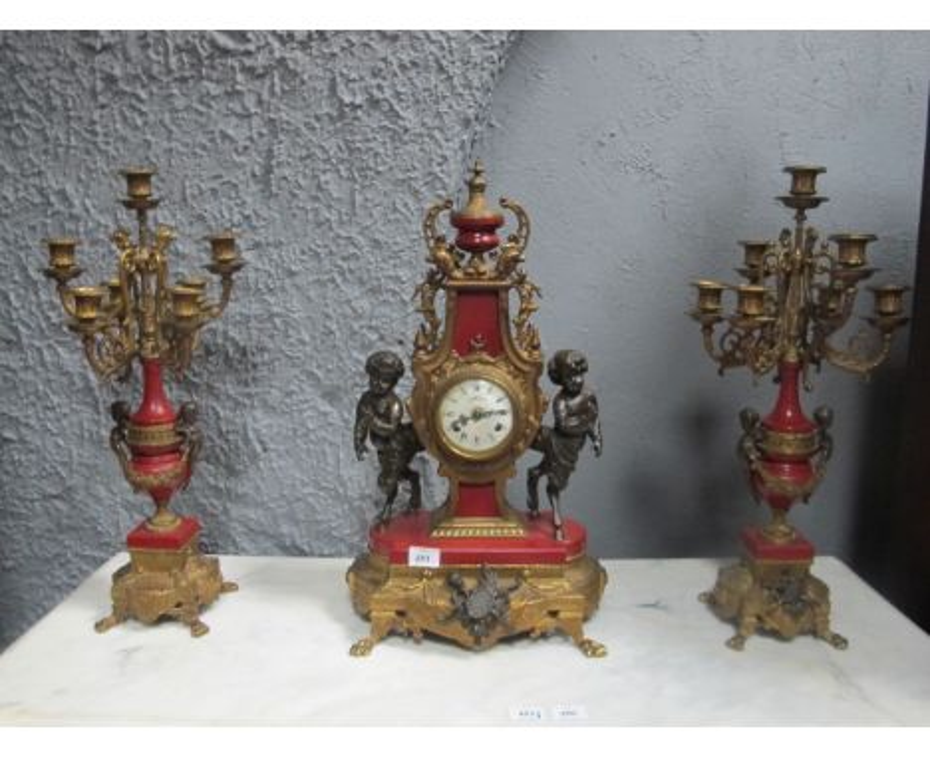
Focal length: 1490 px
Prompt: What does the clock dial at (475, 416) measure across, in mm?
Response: 93 millimeters

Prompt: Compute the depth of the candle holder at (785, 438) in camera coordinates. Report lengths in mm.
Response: 1823 millimeters

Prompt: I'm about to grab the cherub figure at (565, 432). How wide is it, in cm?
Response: 8 centimeters

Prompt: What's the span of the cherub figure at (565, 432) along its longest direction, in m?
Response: 0.23 meters

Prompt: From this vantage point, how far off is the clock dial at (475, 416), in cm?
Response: 180 centimeters

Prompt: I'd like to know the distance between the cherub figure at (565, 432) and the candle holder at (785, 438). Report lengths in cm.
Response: 27 centimeters

